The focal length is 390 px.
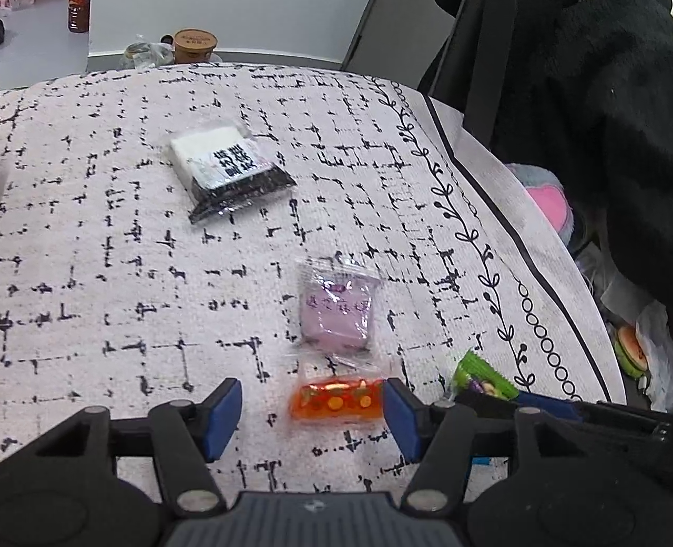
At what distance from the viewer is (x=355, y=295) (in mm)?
209

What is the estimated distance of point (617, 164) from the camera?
254 millimetres

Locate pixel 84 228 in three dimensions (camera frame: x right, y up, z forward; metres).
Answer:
(-0.151, 0.029, 0.200)

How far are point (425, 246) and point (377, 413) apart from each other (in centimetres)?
13.3

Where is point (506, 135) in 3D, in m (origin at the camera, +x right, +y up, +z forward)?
(0.158, 0.128, 0.323)

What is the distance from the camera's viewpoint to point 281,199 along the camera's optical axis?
0.254 meters

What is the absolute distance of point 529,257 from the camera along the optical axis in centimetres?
28.8

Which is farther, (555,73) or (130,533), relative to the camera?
(555,73)

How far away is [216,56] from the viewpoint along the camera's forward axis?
1.067m

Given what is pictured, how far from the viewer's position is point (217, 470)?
6.31 inches

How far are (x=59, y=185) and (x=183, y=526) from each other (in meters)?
0.249

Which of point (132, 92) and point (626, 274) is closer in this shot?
point (132, 92)

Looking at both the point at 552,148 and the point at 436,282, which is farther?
the point at 552,148

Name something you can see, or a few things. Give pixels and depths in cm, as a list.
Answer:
- black-and-white packet (231, 171): 22.0 cm
- purple snack (337, 313): 20.4 cm
- brown-lidded cup (195, 44): 95.0 cm
- orange snack (336, 401): 18.5 cm
- pink plush (551, 205): 29.5 cm

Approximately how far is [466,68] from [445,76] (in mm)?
27

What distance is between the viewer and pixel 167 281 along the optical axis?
0.199 m

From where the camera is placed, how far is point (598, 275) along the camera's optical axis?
341 millimetres

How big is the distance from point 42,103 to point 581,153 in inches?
18.76
